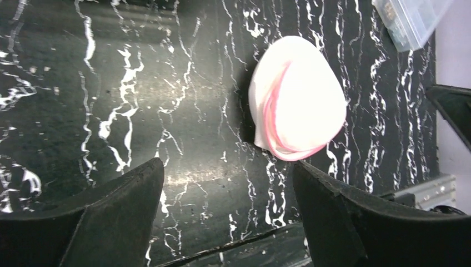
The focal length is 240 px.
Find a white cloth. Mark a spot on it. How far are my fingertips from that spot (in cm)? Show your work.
Where the fingertips would meet: pixel (227, 164), depth ≈ 14.9 cm
White cloth: pixel (296, 98), depth ≈ 32.2 cm
Forward = object depth − fingertip depth = 32.2 − 14.9 = 17.3 cm
Right of the fingertips ≈ 9.0 cm
Down from the fingertips ≈ -6.7 cm
Total distance = √(forward² + right² + down²) = √(17.3² + 9.0² + (-6.7)²) = 20.6 cm
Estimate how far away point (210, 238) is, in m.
0.346
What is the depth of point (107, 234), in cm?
8.2
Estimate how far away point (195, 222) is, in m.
0.336
